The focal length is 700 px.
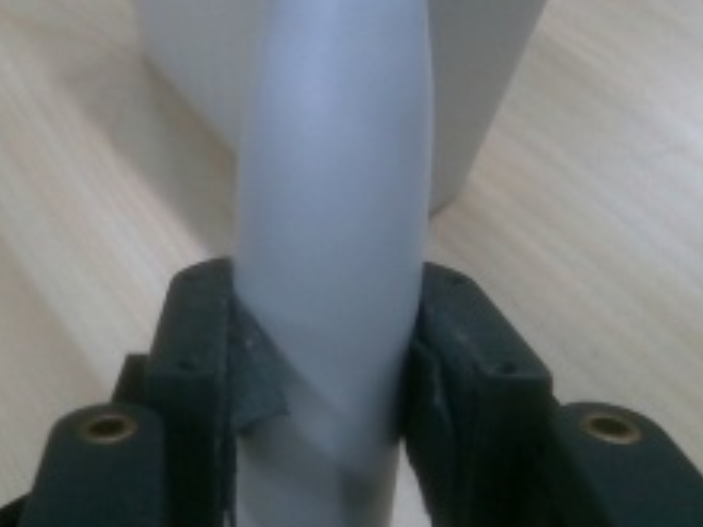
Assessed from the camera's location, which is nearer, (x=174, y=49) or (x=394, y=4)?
(x=394, y=4)

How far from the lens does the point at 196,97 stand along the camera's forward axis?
255 mm

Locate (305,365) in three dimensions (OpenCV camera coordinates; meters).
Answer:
(-0.006, 0.013, 0.087)

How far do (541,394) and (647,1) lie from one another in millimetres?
314

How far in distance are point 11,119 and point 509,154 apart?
19.5 centimetres

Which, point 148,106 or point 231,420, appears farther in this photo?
point 148,106

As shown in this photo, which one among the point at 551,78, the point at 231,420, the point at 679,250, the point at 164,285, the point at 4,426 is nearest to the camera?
the point at 231,420

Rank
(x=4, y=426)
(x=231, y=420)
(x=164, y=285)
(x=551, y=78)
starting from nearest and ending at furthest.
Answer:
1. (x=231, y=420)
2. (x=4, y=426)
3. (x=164, y=285)
4. (x=551, y=78)

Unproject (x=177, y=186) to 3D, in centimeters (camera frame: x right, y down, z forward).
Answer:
(-6.5, -2.9, 25.2)

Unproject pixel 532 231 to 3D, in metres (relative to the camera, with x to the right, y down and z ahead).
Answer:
(0.064, -0.012, 0.263)

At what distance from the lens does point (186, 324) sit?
0.265ft

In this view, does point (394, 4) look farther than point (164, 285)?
No

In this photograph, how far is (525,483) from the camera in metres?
0.08

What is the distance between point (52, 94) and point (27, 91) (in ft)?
0.04

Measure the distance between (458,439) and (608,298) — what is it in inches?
7.44

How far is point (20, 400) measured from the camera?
20.5cm

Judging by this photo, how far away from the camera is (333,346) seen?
86mm

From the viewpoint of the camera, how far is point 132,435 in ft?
0.21

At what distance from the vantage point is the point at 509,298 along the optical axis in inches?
9.74

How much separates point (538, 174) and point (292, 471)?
210 millimetres

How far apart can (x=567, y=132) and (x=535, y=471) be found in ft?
0.77

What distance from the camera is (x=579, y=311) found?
0.25m

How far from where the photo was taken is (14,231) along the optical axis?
0.766 feet
